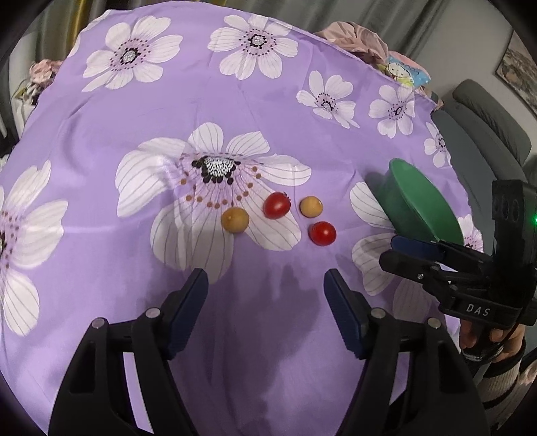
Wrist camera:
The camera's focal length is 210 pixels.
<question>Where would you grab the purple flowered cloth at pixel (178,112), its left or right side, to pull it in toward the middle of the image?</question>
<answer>Right.</answer>
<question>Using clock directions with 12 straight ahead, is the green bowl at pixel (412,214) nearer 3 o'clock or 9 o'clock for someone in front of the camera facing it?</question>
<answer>9 o'clock.</answer>
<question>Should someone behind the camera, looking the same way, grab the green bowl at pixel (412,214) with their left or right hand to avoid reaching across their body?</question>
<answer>Right.</answer>
